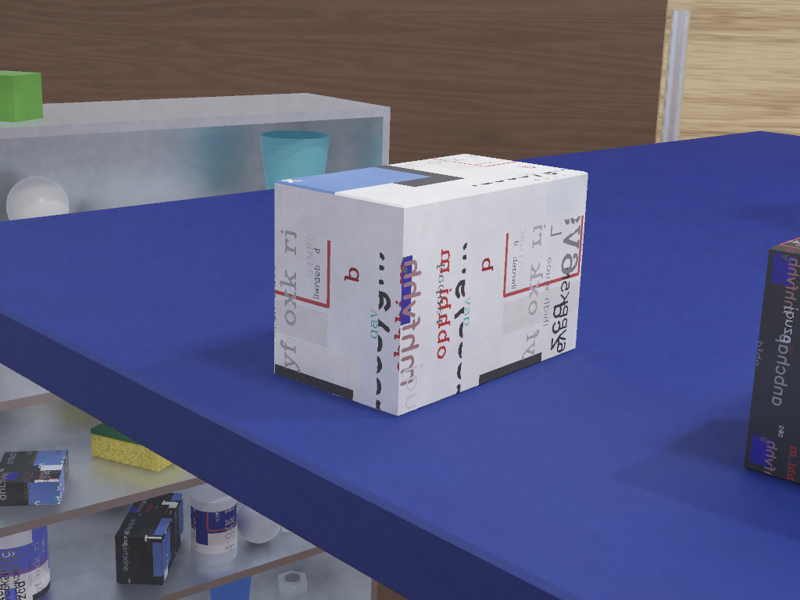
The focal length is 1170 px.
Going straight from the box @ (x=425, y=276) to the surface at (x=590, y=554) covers 5.2in.
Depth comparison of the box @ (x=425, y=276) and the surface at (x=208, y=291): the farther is the surface at (x=208, y=291).
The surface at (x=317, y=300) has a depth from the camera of 17.8in.
